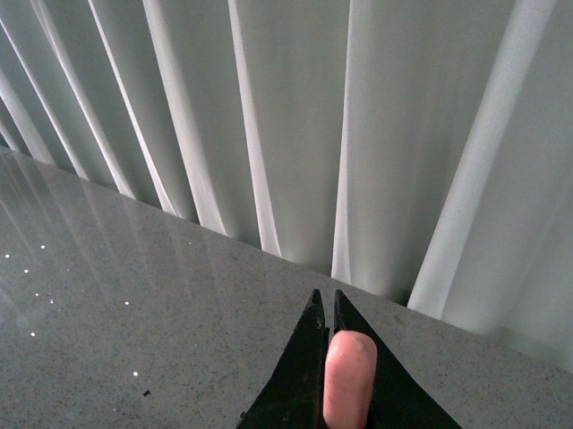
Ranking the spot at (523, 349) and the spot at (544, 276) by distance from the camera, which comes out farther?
the spot at (523, 349)
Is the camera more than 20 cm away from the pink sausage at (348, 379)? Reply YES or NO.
NO
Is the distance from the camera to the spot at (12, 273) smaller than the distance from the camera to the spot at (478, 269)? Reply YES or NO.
NO
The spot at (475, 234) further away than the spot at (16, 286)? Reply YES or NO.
NO
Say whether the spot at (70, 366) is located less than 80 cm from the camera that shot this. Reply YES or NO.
YES
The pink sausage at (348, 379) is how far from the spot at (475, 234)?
35.6 cm
